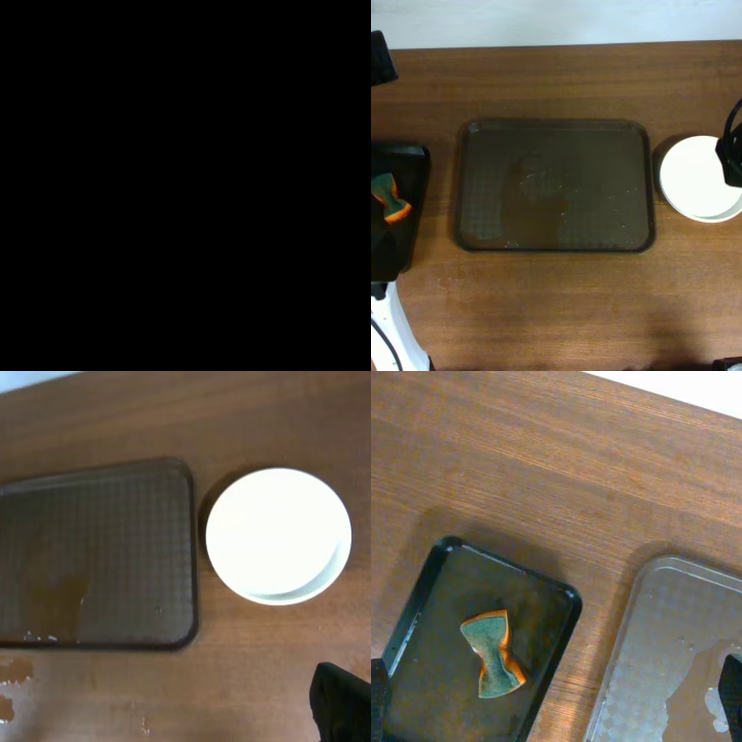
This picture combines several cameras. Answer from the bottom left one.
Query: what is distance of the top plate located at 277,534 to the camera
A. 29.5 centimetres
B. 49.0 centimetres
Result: B. 49.0 centimetres
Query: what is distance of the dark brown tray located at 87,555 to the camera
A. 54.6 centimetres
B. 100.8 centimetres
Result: A. 54.6 centimetres
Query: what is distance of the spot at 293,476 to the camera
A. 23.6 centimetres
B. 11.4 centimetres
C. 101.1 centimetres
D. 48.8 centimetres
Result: D. 48.8 centimetres
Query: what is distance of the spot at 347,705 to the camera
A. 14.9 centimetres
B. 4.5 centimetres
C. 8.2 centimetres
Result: C. 8.2 centimetres
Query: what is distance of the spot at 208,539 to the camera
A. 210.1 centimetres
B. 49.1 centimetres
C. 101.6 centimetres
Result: B. 49.1 centimetres
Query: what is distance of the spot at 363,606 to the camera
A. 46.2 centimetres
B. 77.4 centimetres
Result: A. 46.2 centimetres
